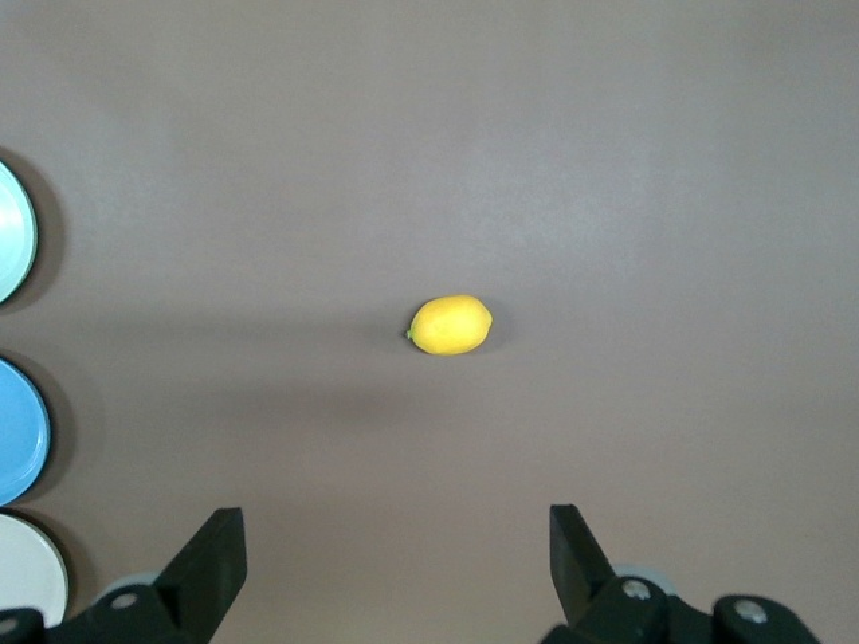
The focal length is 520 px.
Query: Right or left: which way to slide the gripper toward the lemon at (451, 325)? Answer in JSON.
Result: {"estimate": "right"}
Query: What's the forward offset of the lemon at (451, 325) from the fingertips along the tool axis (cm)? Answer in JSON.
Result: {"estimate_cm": 37.2}
